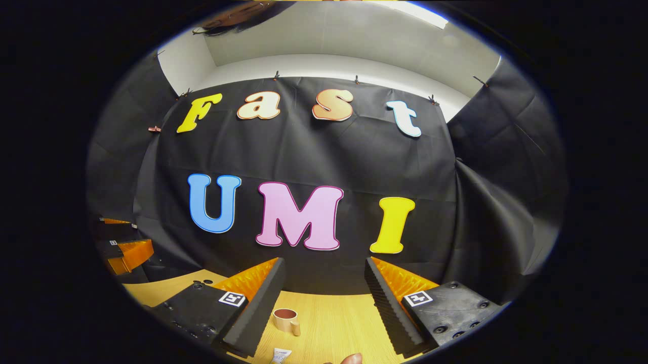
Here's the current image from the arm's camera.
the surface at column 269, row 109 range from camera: 71.0 cm
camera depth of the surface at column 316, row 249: 63.7 cm
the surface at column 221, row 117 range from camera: 66.9 cm
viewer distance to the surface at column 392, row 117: 72.5 cm
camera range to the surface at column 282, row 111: 71.4 cm
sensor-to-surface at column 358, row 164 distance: 67.0 cm
